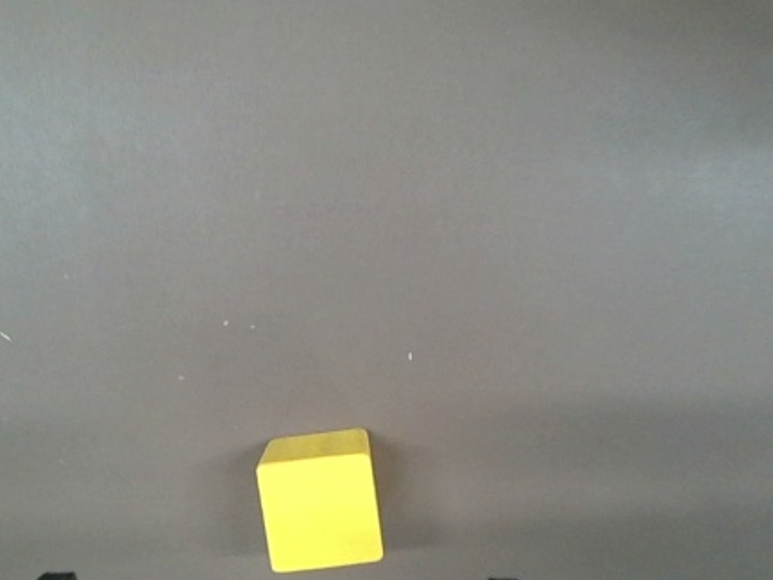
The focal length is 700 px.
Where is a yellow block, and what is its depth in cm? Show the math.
Pixel: (315, 478)
Edge pixels: (310, 436), (327, 565)
Span in the image = sqrt((327 - 310)^2 + (565 - 436)^2) = 130 px
True span: about 5.8 cm
Depth = focal length * true span / span in the image = 700 * 5.8 / 130 = 31.2 cm
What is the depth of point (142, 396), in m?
0.341
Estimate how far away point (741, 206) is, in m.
0.322
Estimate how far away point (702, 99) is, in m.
0.317
